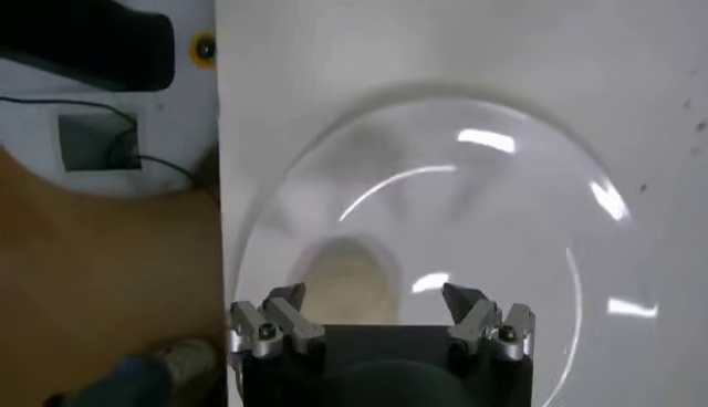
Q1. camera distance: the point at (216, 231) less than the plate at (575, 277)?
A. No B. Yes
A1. A.

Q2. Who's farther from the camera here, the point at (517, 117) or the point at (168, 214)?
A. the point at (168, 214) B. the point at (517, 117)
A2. A.

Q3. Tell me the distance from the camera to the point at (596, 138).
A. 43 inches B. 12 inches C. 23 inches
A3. B.

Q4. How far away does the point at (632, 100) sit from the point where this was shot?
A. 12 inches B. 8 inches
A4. A.

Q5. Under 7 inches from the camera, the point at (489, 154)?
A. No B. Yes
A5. A.

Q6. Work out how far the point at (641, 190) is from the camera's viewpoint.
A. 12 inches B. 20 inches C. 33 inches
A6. A.

